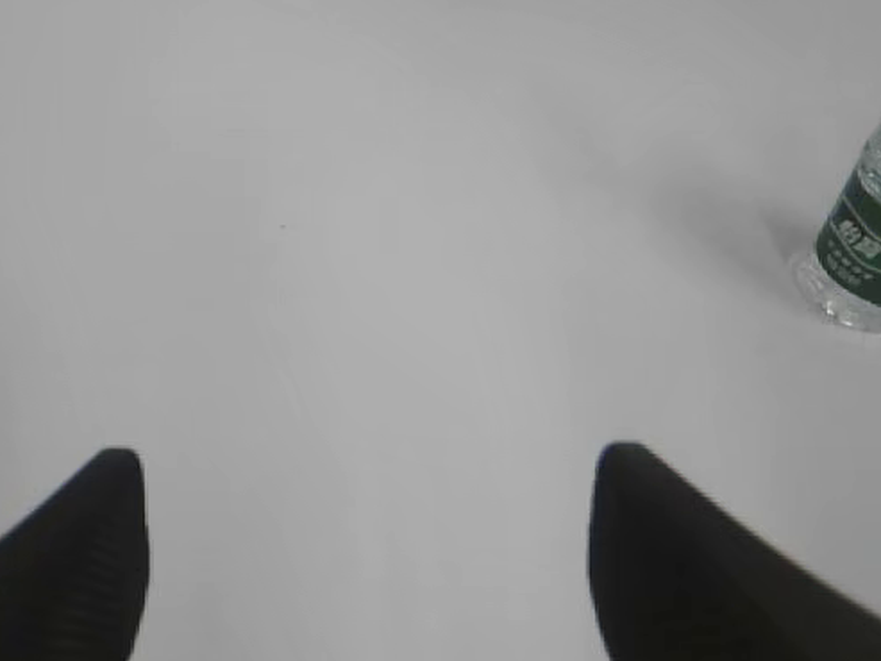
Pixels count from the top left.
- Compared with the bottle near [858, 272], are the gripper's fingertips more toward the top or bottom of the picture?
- The gripper's fingertips are closer to the bottom edge than the bottle near [858, 272].
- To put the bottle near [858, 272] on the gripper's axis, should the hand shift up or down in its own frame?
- To aim directly at the bottle near [858, 272], the end effector must shift, in its own frame, down.
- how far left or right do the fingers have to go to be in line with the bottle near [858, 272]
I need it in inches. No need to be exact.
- 9 in to the right to line up with the bottle near [858, 272].
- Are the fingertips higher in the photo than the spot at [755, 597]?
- Yes.
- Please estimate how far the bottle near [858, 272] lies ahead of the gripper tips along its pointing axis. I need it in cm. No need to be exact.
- Still 28 cm.
